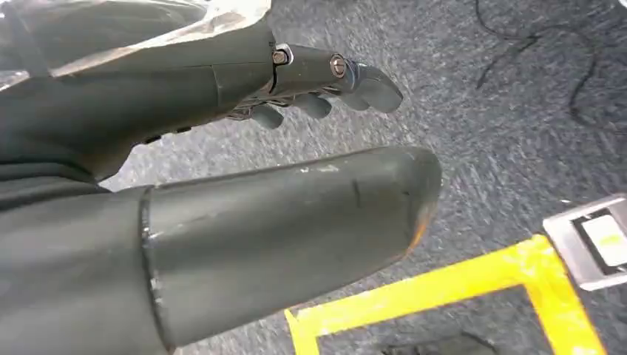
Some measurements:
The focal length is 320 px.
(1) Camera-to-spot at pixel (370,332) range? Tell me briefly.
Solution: 0.645m or so.
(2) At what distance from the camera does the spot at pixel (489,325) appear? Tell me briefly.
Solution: The depth is 0.549m.
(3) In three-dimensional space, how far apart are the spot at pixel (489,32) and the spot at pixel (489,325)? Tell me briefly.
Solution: Approximately 0.545m.
